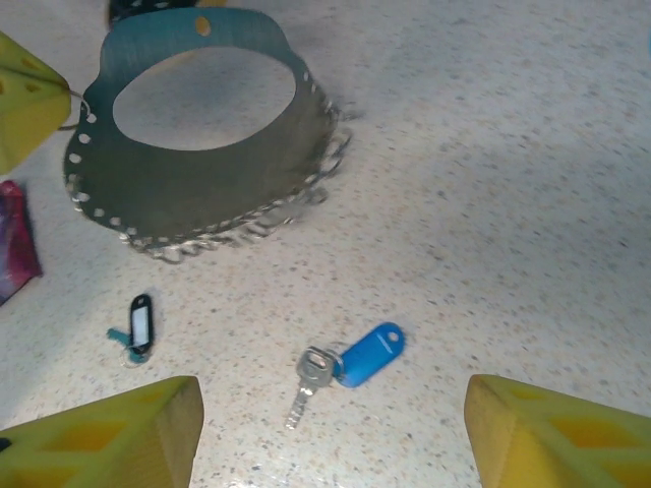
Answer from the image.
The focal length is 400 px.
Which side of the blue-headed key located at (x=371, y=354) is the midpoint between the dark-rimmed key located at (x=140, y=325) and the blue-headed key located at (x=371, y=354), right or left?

Left.

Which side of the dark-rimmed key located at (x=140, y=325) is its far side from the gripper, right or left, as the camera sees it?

Left.

